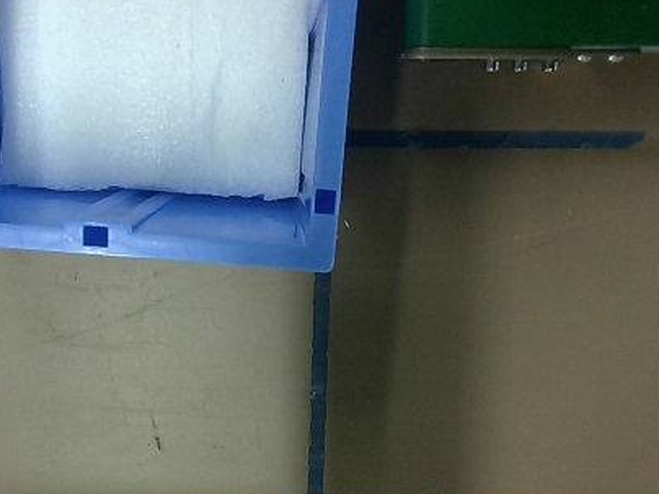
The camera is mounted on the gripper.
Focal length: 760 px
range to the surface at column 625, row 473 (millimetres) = 501
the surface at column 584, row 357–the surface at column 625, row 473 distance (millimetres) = 85
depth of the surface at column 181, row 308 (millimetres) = 462
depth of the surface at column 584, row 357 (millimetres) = 487
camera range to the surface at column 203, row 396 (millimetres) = 472
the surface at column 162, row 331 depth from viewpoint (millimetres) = 463
